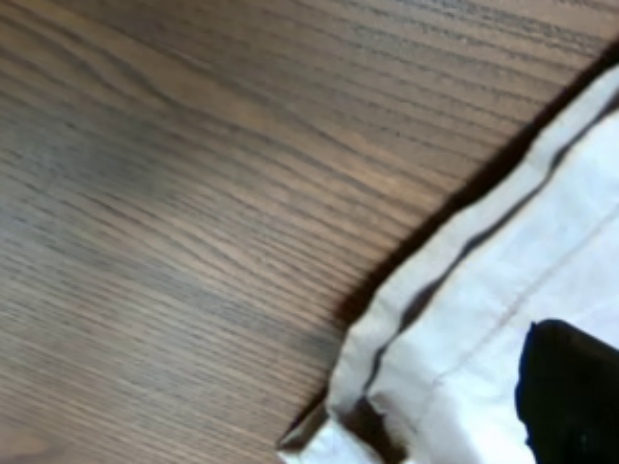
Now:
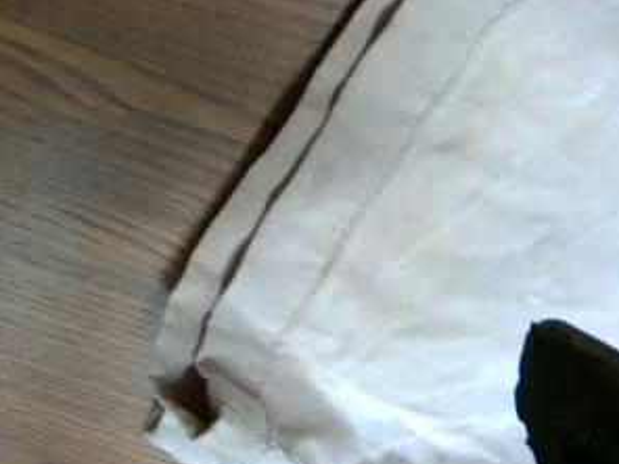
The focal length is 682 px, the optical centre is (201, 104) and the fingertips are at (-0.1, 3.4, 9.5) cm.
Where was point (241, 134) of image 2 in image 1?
[275, 133]
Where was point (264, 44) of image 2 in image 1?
[308, 46]
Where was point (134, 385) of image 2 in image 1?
[146, 377]
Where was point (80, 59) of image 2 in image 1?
[122, 48]
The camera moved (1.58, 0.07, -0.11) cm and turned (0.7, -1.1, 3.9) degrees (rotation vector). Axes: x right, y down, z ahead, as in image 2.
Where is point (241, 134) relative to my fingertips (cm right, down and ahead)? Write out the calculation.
Same point in image 1: (275, 133)
Lens distortion: small
With the camera's turn undone = (275, 133) rotated by (-0.7, 1.1, -3.9) degrees = (290, 136)
Parallax in x = 290 - 241 = 49 px
Pixels from centre = 290 - 201 = 89 px
Depth = (focal length * move right - pixels from centre * move ahead) / parallax = (682 * 1.58 - 89 * (-0.11)) / 49 = (1077.56 - (-9.79)) / 49 = 1087.35 / 49 = 22.2 cm
Right of the camera = (x - centre x) * depth / focal length = (241 - 201) * 22.2 / 682 = 1.3 cm
Down from the camera = (y - centre y) * depth / focal length = (134 - 104) * 22.2 / 682 = 1.0 cm
Offset = (right, down, depth) - fingertips = (1.3, 1.0, 22.2) - (-0.1, 3.4, 9.5) = (1.4, -2.4, 12.7) cm
If I closed now, would that point be between the fingertips? no
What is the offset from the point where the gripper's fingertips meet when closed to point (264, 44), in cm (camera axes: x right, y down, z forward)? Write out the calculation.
Same point in image 1: (308, 46)
Lens distortion: small
With the camera's turn undone = (308, 46) rotated by (-0.7, 1.1, -3.9) degrees = (317, 47)
Parallax in x = 317 - 264 = 53 px
Pixels from centre = 317 - 201 = 116 px
Depth = (focal length * move right - pixels from centre * move ahead) / parallax = (682 * 1.58 - 116 * (-0.11)) / 53 = (1077.56 - (-12.76)) / 53 = 1090.32 / 53 = 20.6 cm
Right of the camera = (x - centre x) * depth / focal length = (264 - 201) * 20.6 / 682 = 1.9 cm
Down from the camera = (y - centre y) * depth / focal length = (44 - 104) * 20.6 / 682 = -1.8 cm
Offset = (right, down, depth) - fingertips = (1.9, -1.8, 20.6) - (-0.1, 3.4, 9.5) = (2.0, -5.2, 11.1) cm
If I closed now, would that point be between the fingertips? no
